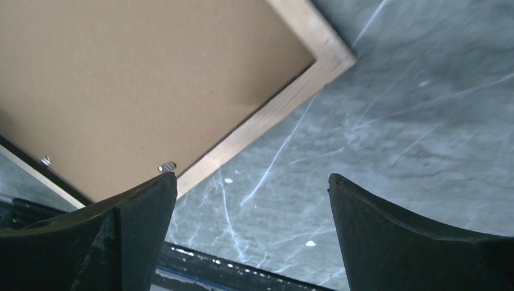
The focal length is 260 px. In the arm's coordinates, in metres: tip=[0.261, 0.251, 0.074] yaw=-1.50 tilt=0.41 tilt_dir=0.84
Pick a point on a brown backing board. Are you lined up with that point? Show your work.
Brown backing board: at (136, 77)
Spot straight below the gripper: (278, 125)
Offset right in the picture ≈ -0.111 m
Offset up in the picture ≈ 0.031 m
Picture right, in the arm's axes = (cos(yaw), sin(yaw)) = (cos(-1.50), sin(-1.50)) = (0.071, -0.997)
Picture up, in the arm's axes = (-sin(yaw), cos(yaw)) = (0.997, 0.071)
Move = offset right × picture right + offset up × picture up = -0.111 × (0.071, -0.997) + 0.031 × (0.997, 0.071) = (0.023, 0.113) m
New position = tip + move = (0.261, 0.251) + (0.023, 0.113) = (0.284, 0.364) m
Length of the move = √(0.023² + 0.113²) = 0.115 m
Lined up (within 0.02 m)? 0.115 ≥ 0.02, so no
